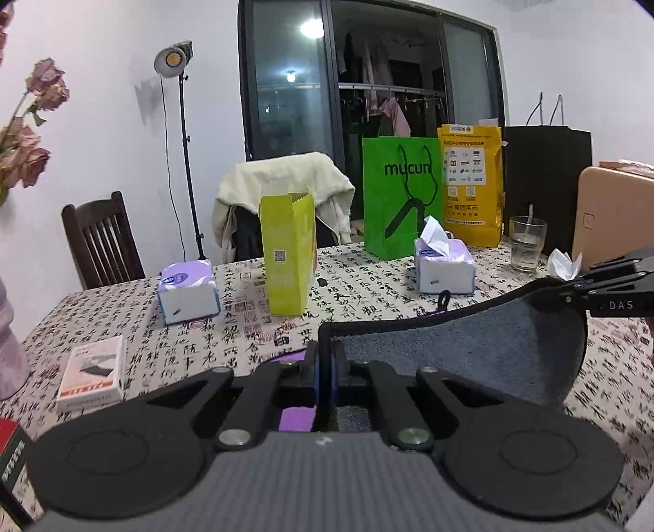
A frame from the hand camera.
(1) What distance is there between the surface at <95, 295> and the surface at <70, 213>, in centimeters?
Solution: about 28.1 centimeters
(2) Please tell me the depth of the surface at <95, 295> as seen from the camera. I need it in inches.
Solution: about 23.7 inches
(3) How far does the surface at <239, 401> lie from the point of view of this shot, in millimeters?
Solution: about 72 millimeters
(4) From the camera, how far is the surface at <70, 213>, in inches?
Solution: about 25.1 inches
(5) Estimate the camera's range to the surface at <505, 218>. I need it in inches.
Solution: about 30.5 inches
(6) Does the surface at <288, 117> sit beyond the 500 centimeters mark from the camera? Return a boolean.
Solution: false
